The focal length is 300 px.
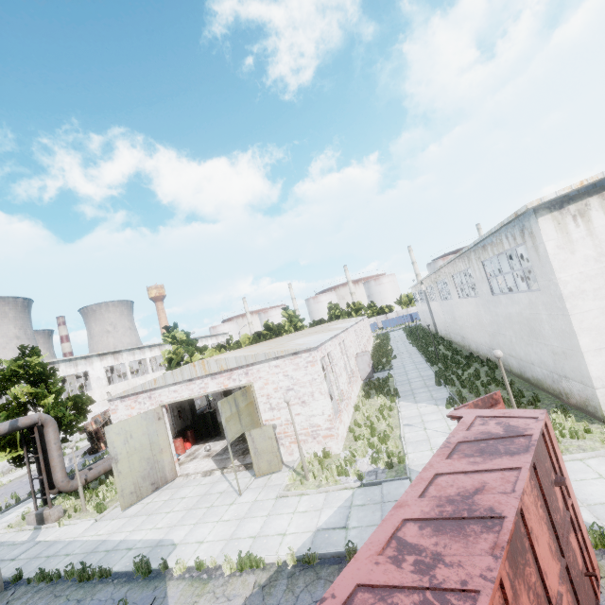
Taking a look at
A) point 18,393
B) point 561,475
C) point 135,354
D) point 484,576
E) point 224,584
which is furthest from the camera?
point 135,354

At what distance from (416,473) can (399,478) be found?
2.49ft

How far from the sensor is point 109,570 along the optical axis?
9641 millimetres

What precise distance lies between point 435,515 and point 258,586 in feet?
21.0

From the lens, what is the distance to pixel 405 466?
11.3m

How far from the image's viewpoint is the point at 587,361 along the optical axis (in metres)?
10.6

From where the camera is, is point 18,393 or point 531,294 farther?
point 18,393

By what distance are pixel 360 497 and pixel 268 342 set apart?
43.0 ft

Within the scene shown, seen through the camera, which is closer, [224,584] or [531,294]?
[224,584]

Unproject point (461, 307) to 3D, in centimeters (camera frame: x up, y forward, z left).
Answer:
(-43, 2527, -1330)

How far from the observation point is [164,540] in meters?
10.8

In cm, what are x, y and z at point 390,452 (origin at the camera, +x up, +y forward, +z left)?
(-604, 1220, -357)

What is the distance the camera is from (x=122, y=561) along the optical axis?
10.3m

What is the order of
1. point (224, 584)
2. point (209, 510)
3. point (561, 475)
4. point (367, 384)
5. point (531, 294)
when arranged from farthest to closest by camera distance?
point (367, 384) → point (531, 294) → point (209, 510) → point (224, 584) → point (561, 475)

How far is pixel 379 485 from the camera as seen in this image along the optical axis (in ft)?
34.7

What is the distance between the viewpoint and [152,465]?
15344 millimetres

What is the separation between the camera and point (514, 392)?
15336 mm

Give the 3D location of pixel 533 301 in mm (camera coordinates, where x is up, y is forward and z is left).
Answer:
(61, 12969, -9909)

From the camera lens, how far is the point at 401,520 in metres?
4.06

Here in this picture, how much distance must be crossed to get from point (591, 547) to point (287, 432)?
10935mm

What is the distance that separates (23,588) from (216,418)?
45.3 ft

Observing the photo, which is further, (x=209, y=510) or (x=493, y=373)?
(x=493, y=373)

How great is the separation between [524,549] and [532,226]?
37.3 feet
